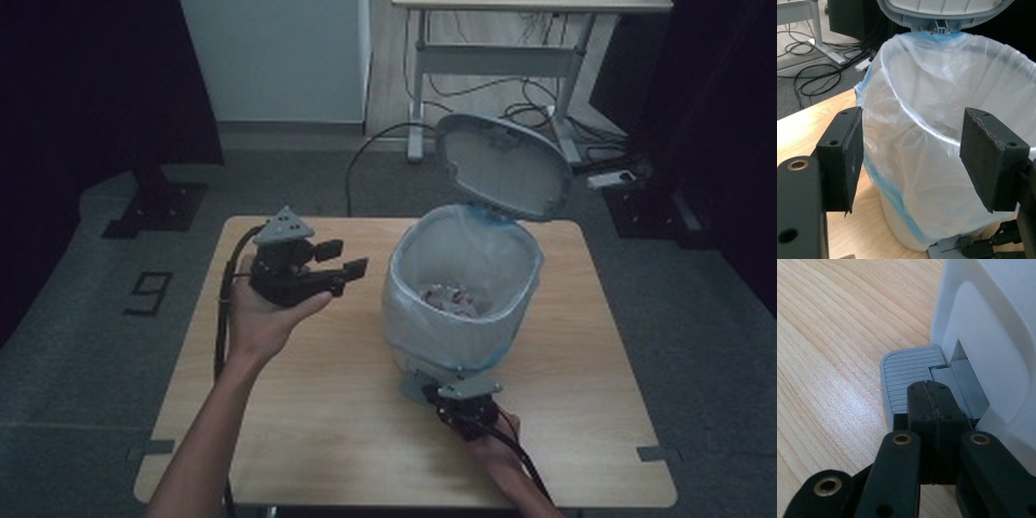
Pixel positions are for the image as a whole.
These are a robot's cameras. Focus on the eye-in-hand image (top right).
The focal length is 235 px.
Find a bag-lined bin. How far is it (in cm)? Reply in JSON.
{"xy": [915, 169], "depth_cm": 19.4}
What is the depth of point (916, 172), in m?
0.194
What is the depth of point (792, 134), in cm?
47.9
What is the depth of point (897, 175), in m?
0.241
